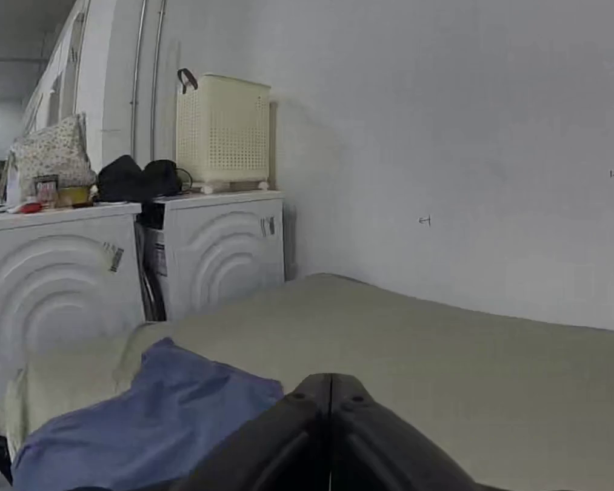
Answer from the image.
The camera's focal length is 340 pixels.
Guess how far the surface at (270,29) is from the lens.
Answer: Roughly 1.54 meters.
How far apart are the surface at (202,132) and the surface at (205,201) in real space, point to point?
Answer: roughly 0.34 meters
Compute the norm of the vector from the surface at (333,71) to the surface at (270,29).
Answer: Around 0.52 meters.
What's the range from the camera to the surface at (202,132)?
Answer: About 1.30 meters from the camera.
